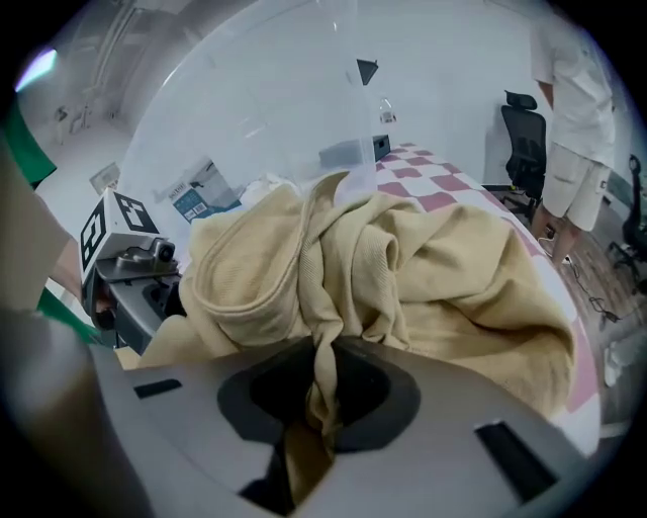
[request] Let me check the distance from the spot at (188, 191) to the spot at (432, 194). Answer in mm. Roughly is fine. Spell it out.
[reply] Four hundred thirty millimetres.
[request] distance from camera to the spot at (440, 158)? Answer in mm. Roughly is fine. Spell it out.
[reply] Three hundred thirty-nine millimetres.
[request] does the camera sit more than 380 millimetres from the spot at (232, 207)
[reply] No.
